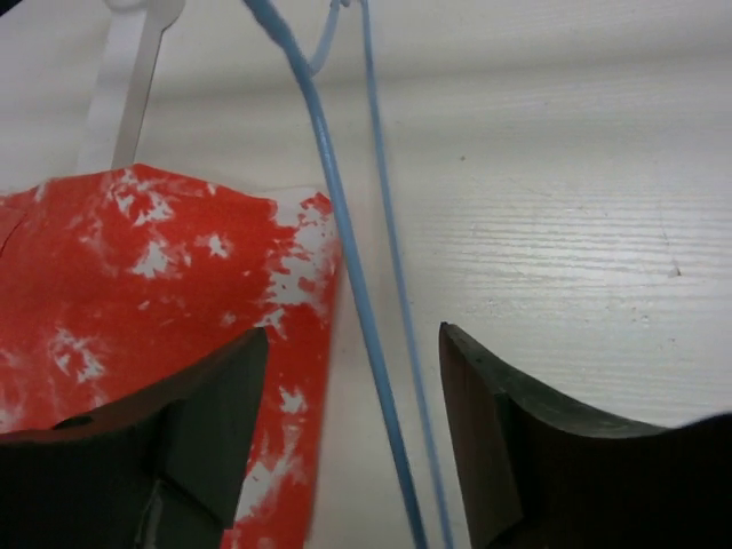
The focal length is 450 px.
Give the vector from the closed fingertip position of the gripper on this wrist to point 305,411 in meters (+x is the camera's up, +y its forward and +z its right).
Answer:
(-0.048, 0.080, -0.026)

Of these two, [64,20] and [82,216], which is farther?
[64,20]

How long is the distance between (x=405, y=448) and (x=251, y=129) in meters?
0.224

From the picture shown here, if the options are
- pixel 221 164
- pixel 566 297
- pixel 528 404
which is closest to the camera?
pixel 528 404

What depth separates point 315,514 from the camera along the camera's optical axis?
0.236m

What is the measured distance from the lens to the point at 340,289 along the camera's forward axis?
10.23 inches

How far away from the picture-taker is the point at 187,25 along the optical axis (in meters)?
0.344

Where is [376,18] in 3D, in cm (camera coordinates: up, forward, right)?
(17.1, 29.5, 0.6)

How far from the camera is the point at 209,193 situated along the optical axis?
0.807 ft

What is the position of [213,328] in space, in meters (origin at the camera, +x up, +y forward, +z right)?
(-0.026, 0.231, -0.079)

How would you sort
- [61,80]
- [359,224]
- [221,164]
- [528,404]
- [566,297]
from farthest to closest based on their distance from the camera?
1. [61,80]
2. [221,164]
3. [359,224]
4. [566,297]
5. [528,404]

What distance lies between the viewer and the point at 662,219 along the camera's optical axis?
22.1cm

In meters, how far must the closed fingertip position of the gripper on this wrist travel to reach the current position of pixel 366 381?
0.102

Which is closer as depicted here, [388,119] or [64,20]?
[388,119]

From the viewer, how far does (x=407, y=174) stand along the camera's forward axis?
265 millimetres

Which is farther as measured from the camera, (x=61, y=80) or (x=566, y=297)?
(x=61, y=80)

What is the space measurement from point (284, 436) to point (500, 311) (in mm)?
126

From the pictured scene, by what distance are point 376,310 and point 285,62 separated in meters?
0.186

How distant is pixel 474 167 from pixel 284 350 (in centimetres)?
14.4

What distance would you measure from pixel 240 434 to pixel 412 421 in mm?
130

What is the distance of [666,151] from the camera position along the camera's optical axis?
0.227 m

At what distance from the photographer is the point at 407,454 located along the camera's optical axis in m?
0.230

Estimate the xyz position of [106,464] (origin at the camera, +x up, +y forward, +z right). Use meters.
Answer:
(-0.025, 0.061, -0.036)

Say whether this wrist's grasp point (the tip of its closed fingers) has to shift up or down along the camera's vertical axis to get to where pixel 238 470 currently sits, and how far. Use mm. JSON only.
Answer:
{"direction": "down", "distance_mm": 32}

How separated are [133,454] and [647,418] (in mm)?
216

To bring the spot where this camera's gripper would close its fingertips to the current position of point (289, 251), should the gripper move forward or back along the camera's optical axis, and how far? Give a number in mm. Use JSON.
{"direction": "forward", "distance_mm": 92}

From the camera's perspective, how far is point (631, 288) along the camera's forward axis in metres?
0.218
